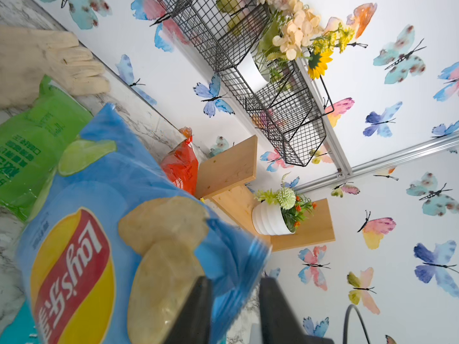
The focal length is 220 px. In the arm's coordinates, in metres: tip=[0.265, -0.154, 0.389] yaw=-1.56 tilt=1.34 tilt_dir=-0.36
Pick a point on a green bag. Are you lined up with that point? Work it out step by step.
Green bag: at (9, 163)
Going straight down, the gripper lands at: (235, 287)
Error right in the picture ≈ -0.067 m
Error up in the picture ≈ 0.154 m
Picture right, in the arm's axes = (cos(yaw), sin(yaw)) = (cos(-1.56), sin(-1.56)) = (0.011, -1.000)
Picture up, in the arm's axes = (-sin(yaw), cos(yaw)) = (1.000, 0.011)
Move = error right × picture right + error up × picture up = -0.067 × (0.011, -1.000) + 0.154 × (1.000, 0.011) = (0.153, 0.069) m
New position = tip + move = (0.265, -0.154) + (0.153, 0.069) = (0.418, -0.085) m
Length of the move = √(0.153² + 0.069²) = 0.168 m
Lined up (within 0.02 m)? 0.168 ≥ 0.02, so no
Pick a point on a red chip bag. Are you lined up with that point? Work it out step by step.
Red chip bag: at (179, 163)
Going straight down, the gripper lands at: (235, 287)
Error right in the picture ≈ 0.159 m, after correcting for the viewing angle (in raw pixels, the point is left of the landing spot)
Error up in the picture ≈ 0.281 m
Picture right, in the arm's axes = (cos(yaw), sin(yaw)) = (cos(-1.56), sin(-1.56)) = (0.011, -1.000)
Picture up, in the arm's axes = (-sin(yaw), cos(yaw)) = (1.000, 0.011)
Move = error right × picture right + error up × picture up = 0.159 × (0.011, -1.000) + 0.281 × (1.000, 0.011) = (0.283, -0.156) m
New position = tip + move = (0.265, -0.154) + (0.283, -0.156) = (0.548, -0.310) m
Length of the move = √(0.283² + (-0.156)²) = 0.323 m
Lined up (within 0.02 m)? 0.323 ≥ 0.02, so no
